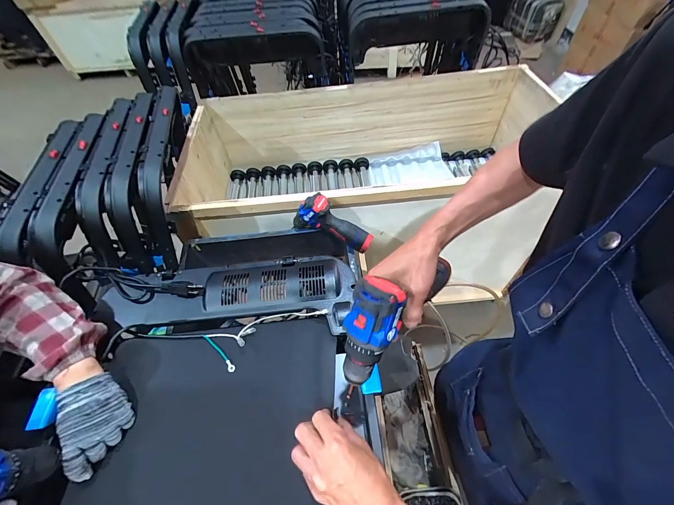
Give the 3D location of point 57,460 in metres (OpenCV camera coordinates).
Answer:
(-0.371, 0.276, 0.397)

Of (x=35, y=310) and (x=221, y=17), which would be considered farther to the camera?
(x=221, y=17)

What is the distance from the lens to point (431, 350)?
1337 millimetres

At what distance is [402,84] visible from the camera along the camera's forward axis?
1192 mm

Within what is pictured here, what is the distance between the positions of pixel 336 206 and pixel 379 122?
2.180 feet

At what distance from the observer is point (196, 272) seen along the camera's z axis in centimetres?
57.4

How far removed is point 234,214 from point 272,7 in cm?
81.9

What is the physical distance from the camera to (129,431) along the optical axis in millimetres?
454

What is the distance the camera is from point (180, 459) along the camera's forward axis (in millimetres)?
451

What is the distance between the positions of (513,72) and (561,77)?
19.6cm

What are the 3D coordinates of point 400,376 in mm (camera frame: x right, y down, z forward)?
(108, 211, 509)

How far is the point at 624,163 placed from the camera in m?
0.224

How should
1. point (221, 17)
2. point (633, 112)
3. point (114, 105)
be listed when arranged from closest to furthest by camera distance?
point (633, 112) → point (114, 105) → point (221, 17)

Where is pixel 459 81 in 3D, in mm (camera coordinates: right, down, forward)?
(498, -696, 1219)

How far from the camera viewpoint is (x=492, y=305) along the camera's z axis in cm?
138.6

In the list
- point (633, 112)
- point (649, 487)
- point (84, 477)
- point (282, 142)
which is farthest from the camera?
point (282, 142)

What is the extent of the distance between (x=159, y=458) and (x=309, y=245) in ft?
1.898

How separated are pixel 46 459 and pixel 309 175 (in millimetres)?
1147

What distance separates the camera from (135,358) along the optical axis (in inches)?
19.72

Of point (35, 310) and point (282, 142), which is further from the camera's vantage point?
point (282, 142)

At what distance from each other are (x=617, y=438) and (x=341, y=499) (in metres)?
0.279

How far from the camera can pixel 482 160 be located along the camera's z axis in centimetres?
139.6
